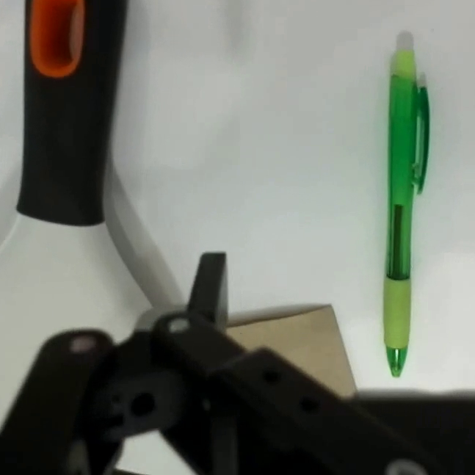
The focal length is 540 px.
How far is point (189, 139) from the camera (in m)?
0.23
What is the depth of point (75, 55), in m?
0.21
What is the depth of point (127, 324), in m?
0.25
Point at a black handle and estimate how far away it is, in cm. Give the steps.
Position in the image: (69, 94)
Edge pixels: (24, 84), (117, 87)
Size in the image = √((117 - 24)² + (87 - 84)²) = 93 px
Physical size ≈ 3.7 cm
Depth = focal length · physical size / size in the image = 540 · 3.7 / 93 = 21.5 cm
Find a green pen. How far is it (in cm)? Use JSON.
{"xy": [400, 167], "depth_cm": 21.1}
